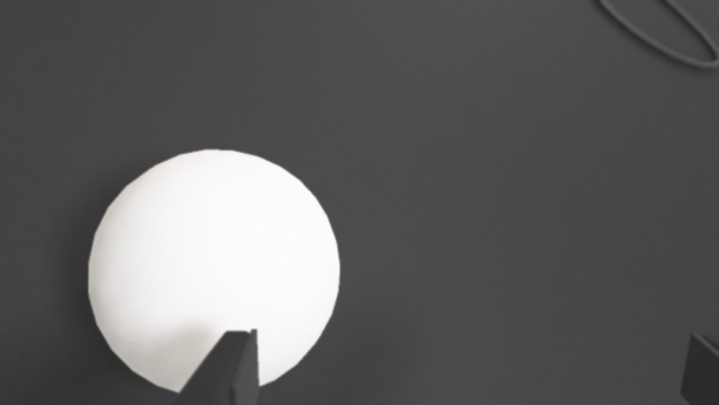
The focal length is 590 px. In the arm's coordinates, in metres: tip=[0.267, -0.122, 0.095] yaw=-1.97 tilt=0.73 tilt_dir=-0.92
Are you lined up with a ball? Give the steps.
Ball: at (212, 266)
Spot straight below the gripper: (308, 384)
Offset right in the picture ≈ -0.048 m
Offset up in the picture ≈ 0.021 m
Picture right, in the arm's axes = (cos(yaw), sin(yaw)) = (cos(-1.97), sin(-1.97)) = (-0.389, -0.921)
Picture up, in the arm's axes = (-sin(yaw), cos(yaw)) = (0.921, -0.389)
Move = offset right · picture right + offset up · picture up = -0.048 · (-0.389, -0.921) + 0.021 · (0.921, -0.389) = (0.038, 0.036) m
Goal = tip + move = (0.267, -0.122) + (0.038, 0.036) = (0.305, -0.086) m
Length of the move = √(0.038² + 0.036²) = 0.052 m
Lined up (within 0.02 m)? 0.052 ≥ 0.02, so no
